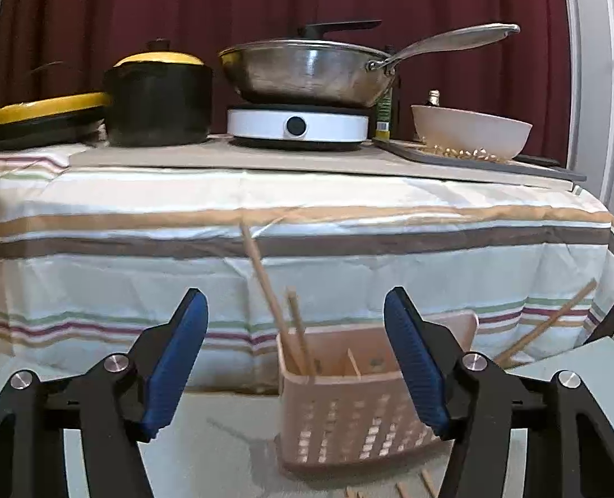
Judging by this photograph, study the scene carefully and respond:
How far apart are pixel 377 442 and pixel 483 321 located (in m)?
0.311

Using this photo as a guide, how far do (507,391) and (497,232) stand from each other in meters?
0.435

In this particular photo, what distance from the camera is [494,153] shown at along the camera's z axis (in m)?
0.495

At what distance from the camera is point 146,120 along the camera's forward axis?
0.516 m

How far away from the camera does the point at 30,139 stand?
45.4 centimetres

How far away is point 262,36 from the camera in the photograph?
79.7 cm

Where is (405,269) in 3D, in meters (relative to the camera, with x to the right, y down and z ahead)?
(0.130, 0.029, 0.446)

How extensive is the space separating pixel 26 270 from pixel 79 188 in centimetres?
16.5

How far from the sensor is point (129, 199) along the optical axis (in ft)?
1.329

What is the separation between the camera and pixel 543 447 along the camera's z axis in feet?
0.193

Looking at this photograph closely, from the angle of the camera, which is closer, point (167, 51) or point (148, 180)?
point (148, 180)

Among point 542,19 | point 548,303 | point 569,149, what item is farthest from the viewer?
point 569,149

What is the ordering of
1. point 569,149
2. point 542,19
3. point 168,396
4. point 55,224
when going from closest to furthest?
point 168,396, point 55,224, point 542,19, point 569,149

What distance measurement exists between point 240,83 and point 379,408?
505 mm

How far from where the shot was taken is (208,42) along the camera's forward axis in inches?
30.91

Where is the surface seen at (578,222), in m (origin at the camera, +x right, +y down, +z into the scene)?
(0.455, -0.029, 0.447)

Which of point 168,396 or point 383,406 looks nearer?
point 168,396

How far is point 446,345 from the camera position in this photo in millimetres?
89

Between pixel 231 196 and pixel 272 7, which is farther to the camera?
pixel 272 7

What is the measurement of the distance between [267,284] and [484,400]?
0.724 feet

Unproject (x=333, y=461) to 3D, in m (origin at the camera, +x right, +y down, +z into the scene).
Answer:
(0.026, 0.200, 0.280)

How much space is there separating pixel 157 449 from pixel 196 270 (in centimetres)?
22.9

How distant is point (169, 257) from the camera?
1.372 feet
